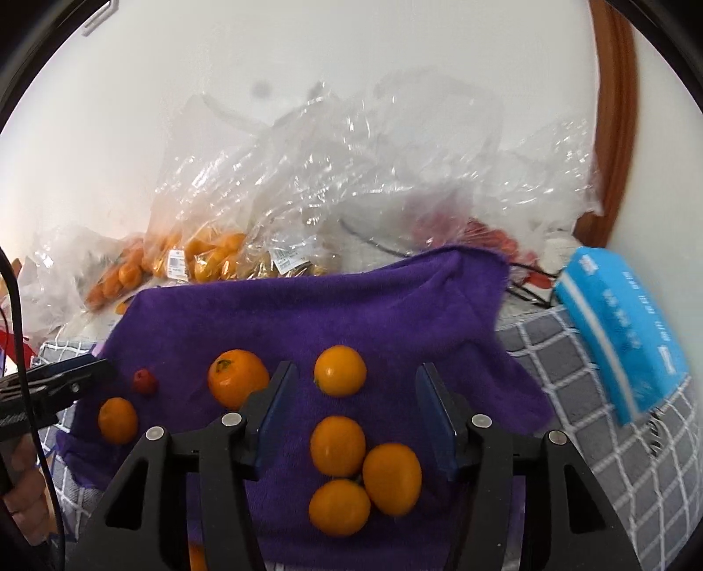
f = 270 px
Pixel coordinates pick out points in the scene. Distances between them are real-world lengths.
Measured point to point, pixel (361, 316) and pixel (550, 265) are 242 mm apart.
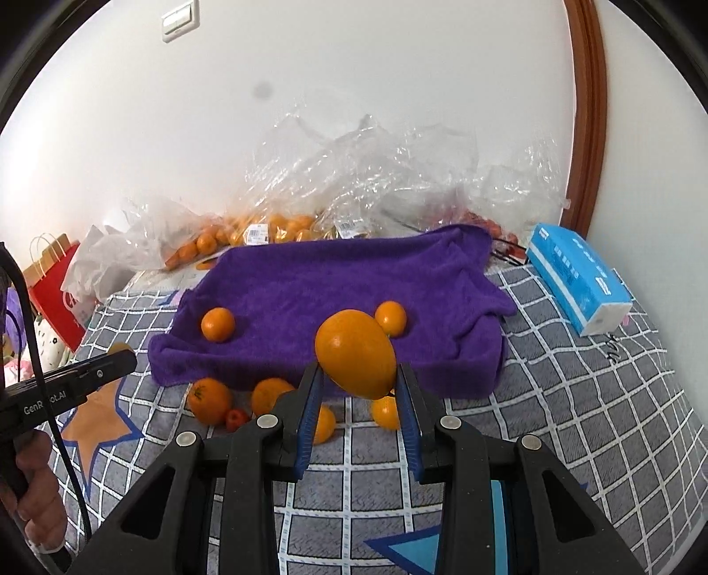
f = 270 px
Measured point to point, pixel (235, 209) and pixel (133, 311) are 257 mm apart.
